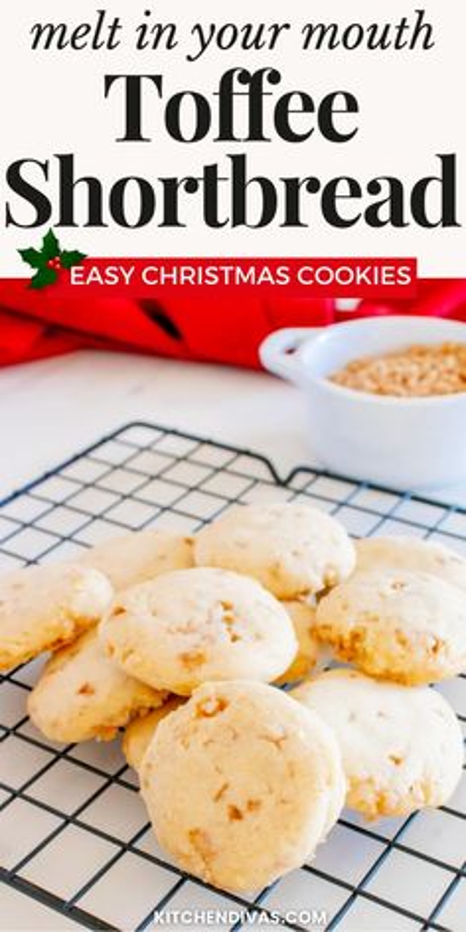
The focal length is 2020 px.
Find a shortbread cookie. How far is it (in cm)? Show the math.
Pixel: (241, 784)
Opposite edges: (226, 889), (257, 684)
Size in pixels = √((257 − 226)² + (889 − 684)²) = 207 px
Real size ≈ 5.8 cm
Depth = focal length × real size / size in pixels = 2020 × 5.8 / 207 = 56.6 cm
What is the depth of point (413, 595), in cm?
64.1
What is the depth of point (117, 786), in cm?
62.0
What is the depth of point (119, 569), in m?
0.692
